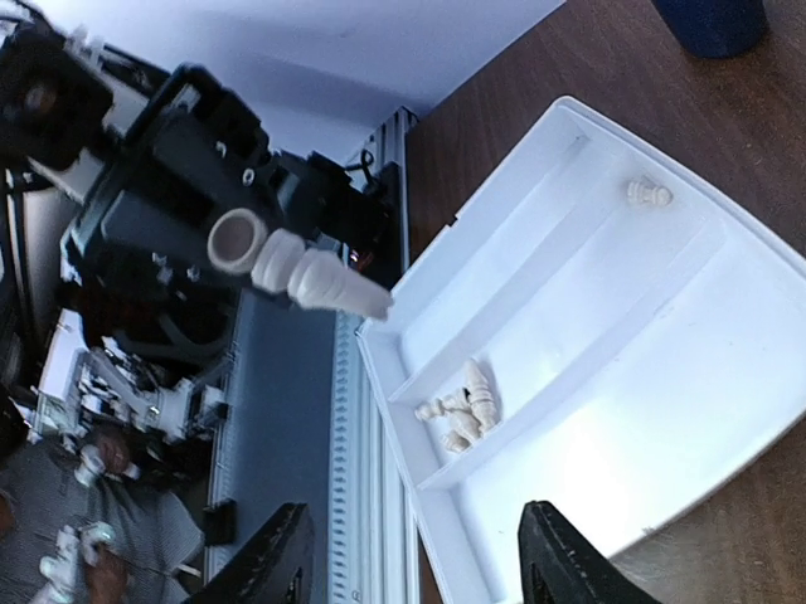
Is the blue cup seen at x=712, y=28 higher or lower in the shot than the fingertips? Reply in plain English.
In the shot, the blue cup seen at x=712, y=28 appears higher than the fingertips.
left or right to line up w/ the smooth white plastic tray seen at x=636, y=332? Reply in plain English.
Aligning the TCP with the smooth white plastic tray seen at x=636, y=332 requires a shift to the right.
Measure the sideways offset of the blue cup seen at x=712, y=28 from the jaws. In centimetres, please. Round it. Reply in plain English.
To line the gripper up with the blue cup seen at x=712, y=28, it needs to move 21 cm right.
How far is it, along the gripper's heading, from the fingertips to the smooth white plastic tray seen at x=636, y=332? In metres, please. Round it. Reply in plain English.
For the fingertips to be even with the smooth white plastic tray seen at x=636, y=332, the arm must advance 0.14 m.
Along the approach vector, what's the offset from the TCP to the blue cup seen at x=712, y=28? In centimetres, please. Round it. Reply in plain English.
Projected onto the approach axis, the distance from the fingertips to the blue cup seen at x=712, y=28 comes to 20 cm.
